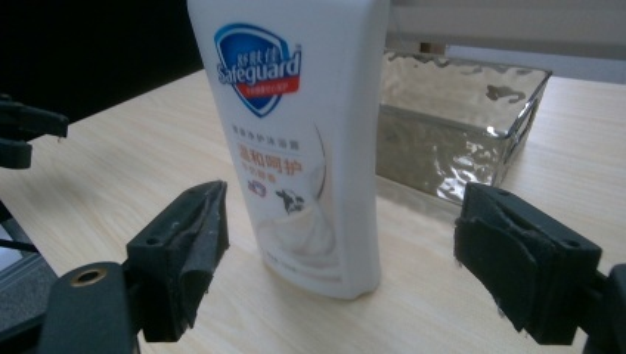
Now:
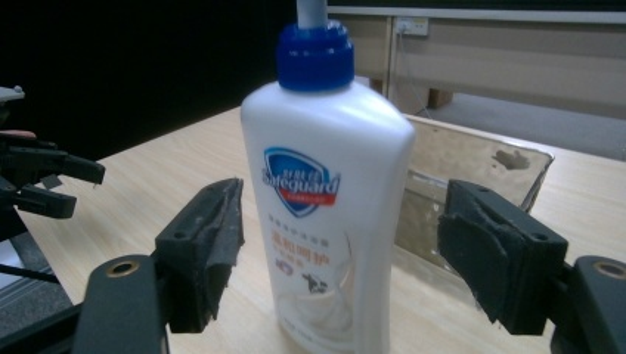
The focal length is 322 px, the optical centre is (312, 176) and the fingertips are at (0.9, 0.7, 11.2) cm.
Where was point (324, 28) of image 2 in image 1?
out of view
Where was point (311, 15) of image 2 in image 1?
out of view
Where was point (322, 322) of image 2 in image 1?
[304, 247]
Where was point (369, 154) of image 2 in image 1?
[332, 10]
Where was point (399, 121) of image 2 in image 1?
out of view
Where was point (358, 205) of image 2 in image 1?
[325, 84]
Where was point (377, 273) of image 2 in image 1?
[357, 173]
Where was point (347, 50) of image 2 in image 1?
out of view
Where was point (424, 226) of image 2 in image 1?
[413, 151]
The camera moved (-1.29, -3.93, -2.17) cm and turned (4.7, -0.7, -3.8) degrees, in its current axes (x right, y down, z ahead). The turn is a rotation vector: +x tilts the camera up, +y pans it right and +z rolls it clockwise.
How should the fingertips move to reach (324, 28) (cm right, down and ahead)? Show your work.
In image 1: out of view, so can't triangulate
Estimated depth: about 13.6 cm
Right of the camera = (x - centre x) * depth / focal length = (324 - 312) * 13.6 / 322 = 0.5 cm
Down from the camera = (y - centre y) * depth / focal length = (28 - 176) * 13.6 / 322 = -6.3 cm
From the fingertips = (right, down, depth) - fingertips = (0.5, -6.3, 13.6) - (0.9, 0.7, 11.2) = (-0.4, -7.0, 2.4) cm
Between the fingers? no
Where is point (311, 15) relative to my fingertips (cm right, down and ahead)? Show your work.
In image 1: out of view, so can't triangulate
Estimated depth: about 13.3 cm
Right of the camera = (x - centre x) * depth / focal length = (311 - 312) * 13.3 / 322 = 0.0 cm
Down from the camera = (y - centre y) * depth / focal length = (15 - 176) * 13.3 / 322 = -6.7 cm
From the fingertips = (right, down, depth) - fingertips = (0.0, -6.7, 13.3) - (0.9, 0.7, 11.2) = (-0.9, -7.4, 2.1) cm
Between the fingers? no
